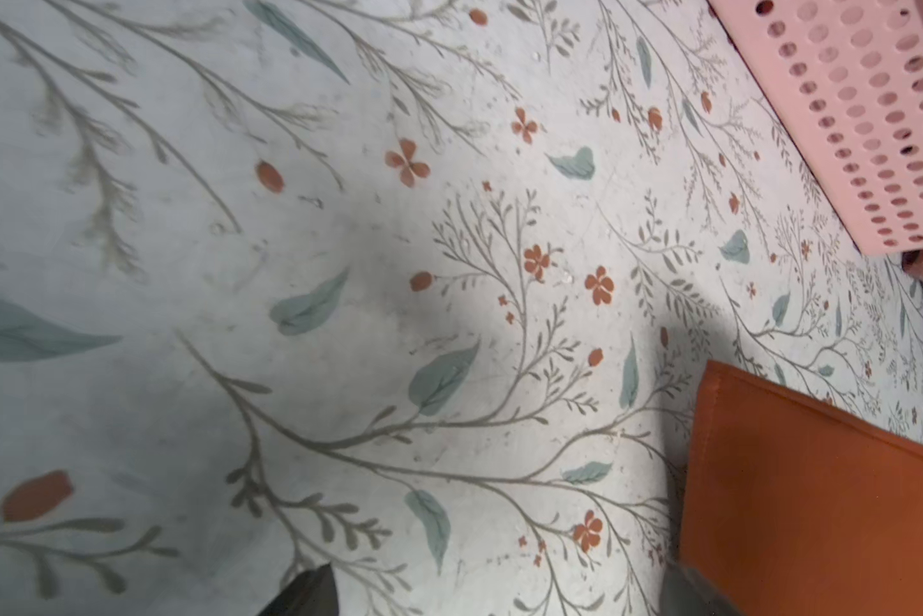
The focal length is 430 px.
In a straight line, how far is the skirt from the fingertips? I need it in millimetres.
133 mm

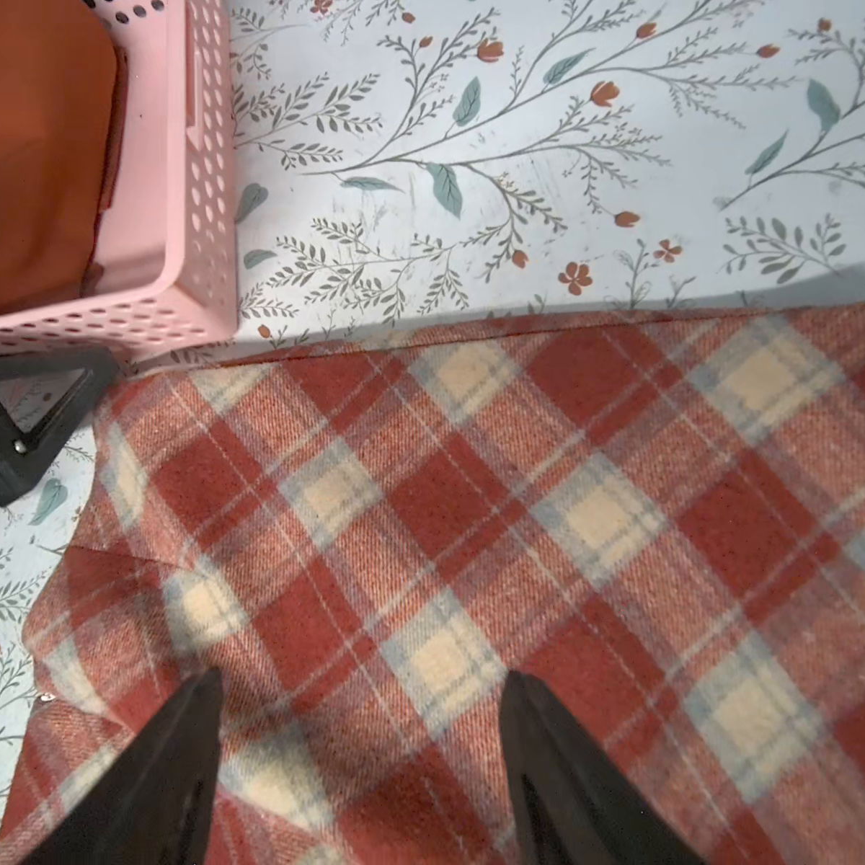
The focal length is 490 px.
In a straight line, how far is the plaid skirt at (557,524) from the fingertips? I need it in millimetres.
186 mm

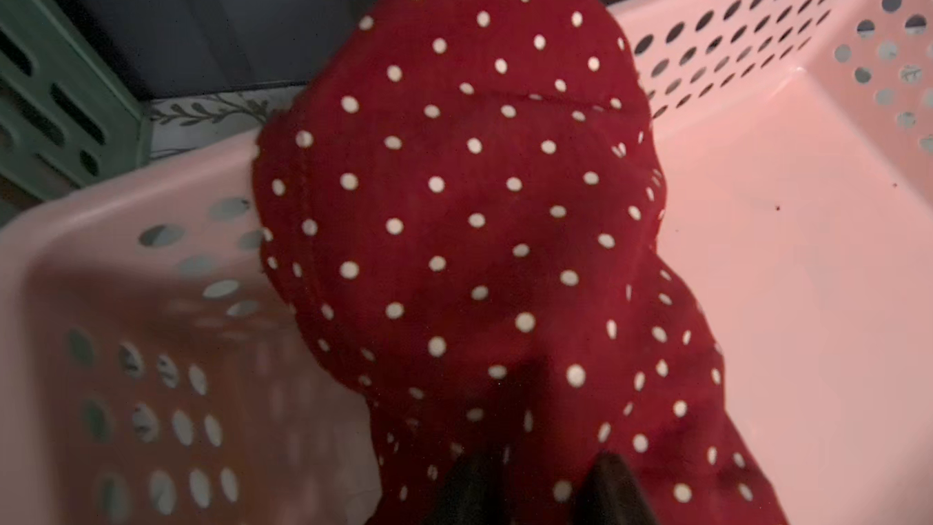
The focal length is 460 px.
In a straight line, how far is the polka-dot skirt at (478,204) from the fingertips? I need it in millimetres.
54 mm

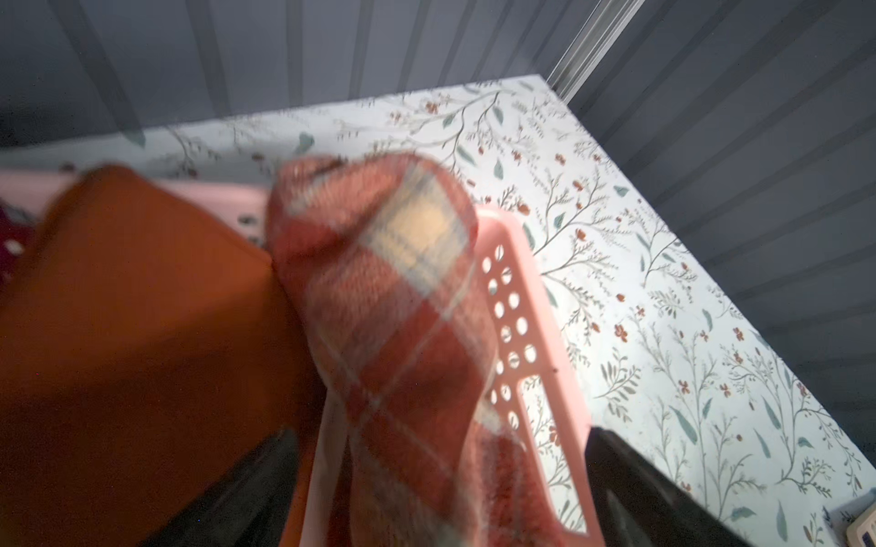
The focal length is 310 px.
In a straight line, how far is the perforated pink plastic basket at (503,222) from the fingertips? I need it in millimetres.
126 mm

